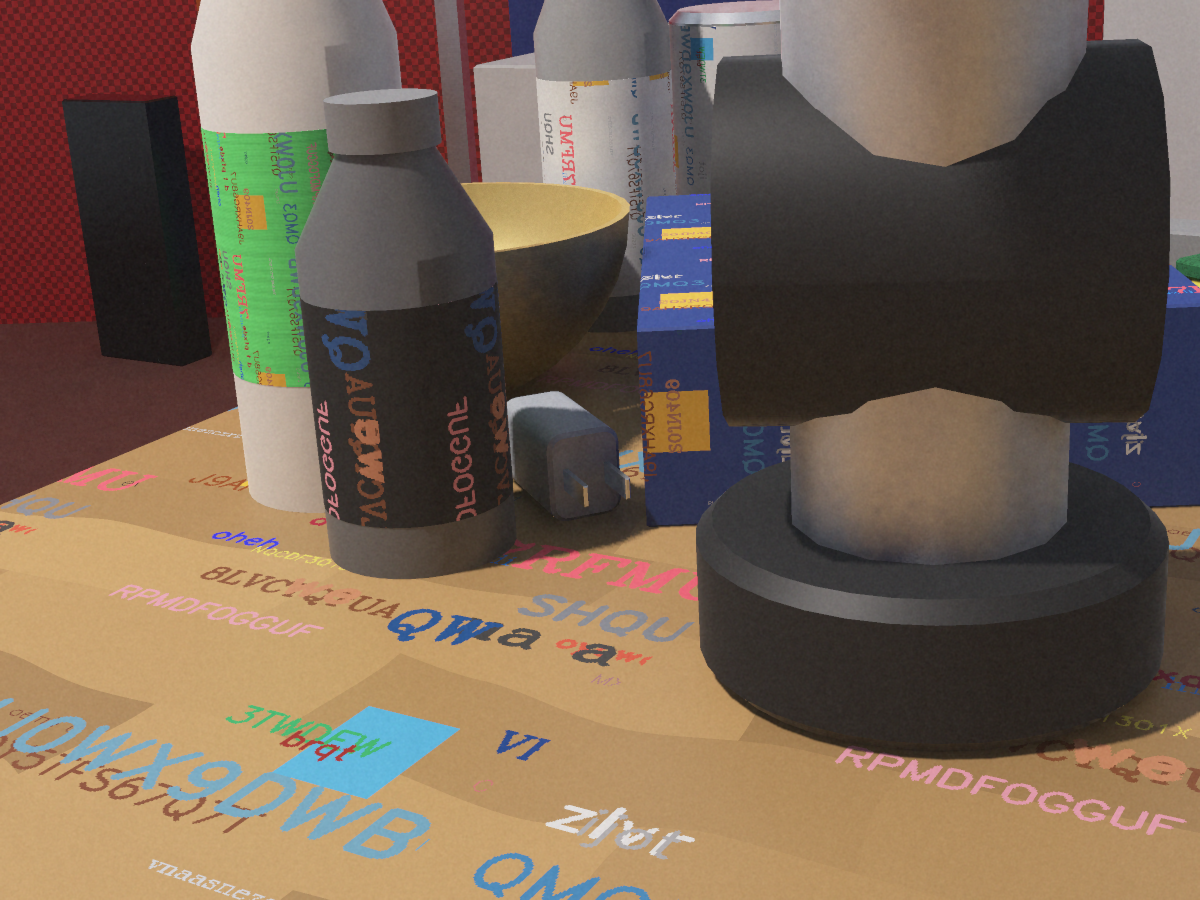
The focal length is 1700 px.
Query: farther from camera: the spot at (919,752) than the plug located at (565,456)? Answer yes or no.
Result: no
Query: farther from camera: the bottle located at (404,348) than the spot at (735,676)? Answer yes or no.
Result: yes
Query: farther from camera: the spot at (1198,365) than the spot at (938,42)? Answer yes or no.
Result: yes
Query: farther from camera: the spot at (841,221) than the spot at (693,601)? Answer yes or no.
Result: no
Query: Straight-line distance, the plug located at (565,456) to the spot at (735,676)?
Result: approximately 5 in
